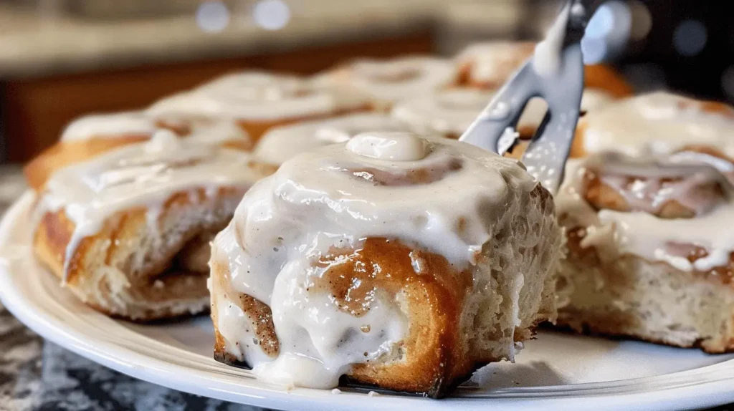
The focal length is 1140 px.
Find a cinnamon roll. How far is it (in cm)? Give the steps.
Pixel: (386, 266)
Edge pixels: (213, 296), (559, 234)
Span in the image = √((559 − 213)² + (296 − 234)²) = 352 px
Physical span ≈ 9.0 cm
Depth = focal length × physical span / span in the image = 1140 × 9.0 / 352 = 29.1 cm
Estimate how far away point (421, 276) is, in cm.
28.5
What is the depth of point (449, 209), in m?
0.285
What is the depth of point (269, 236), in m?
0.294
